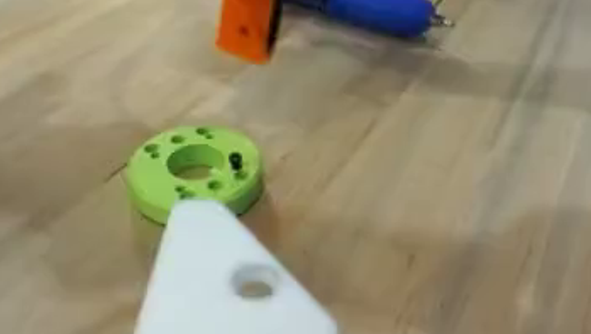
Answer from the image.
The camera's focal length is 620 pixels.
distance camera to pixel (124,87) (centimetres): 52.4
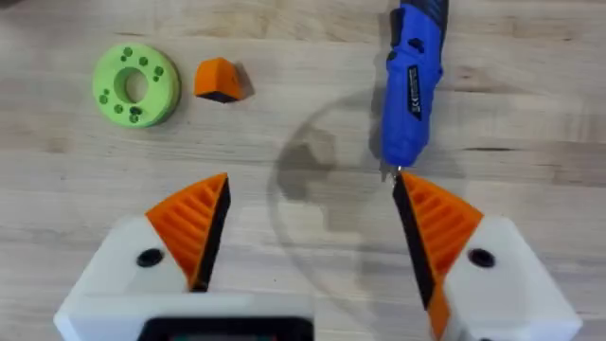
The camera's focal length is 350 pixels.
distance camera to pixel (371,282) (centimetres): 38.9
